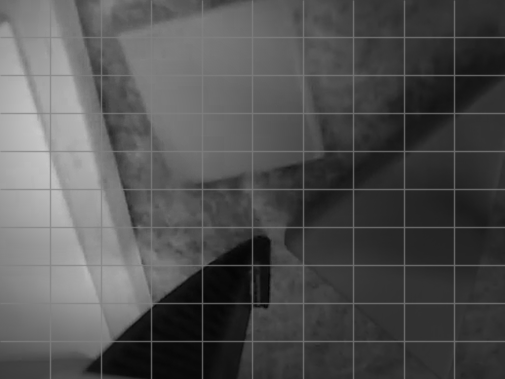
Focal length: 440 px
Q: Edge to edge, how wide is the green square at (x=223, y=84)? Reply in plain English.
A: The green square at (x=223, y=84): about 3.5 centimeters.
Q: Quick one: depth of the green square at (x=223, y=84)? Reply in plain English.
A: The green square at (x=223, y=84) sits about 9.0 centimeters away.
